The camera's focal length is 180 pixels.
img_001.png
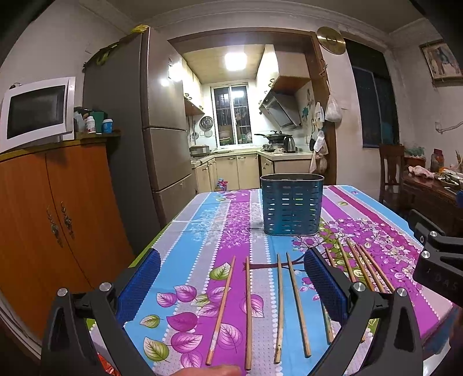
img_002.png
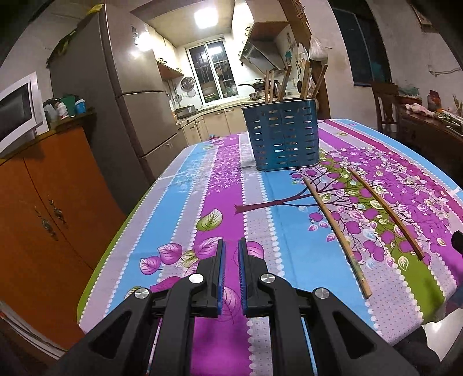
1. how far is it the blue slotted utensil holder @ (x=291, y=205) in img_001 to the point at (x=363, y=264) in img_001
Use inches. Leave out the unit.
8.5
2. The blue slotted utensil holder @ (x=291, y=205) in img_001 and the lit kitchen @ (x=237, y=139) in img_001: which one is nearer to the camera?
blue slotted utensil holder
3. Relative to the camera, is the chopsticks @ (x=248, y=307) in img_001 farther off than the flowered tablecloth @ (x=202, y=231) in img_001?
no
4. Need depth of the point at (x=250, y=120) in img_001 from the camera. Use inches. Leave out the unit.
137.4
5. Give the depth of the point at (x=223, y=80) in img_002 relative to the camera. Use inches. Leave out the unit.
118.7
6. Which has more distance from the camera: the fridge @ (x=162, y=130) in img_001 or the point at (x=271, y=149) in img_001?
point at (x=271, y=149) in img_001
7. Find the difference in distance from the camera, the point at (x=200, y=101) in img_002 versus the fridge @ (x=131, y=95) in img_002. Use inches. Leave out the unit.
94.7
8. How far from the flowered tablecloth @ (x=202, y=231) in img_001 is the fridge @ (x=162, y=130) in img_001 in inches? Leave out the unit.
28.8
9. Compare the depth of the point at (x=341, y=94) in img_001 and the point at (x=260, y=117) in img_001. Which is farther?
point at (x=260, y=117) in img_001
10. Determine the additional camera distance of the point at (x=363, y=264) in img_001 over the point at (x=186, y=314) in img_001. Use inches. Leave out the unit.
1.5
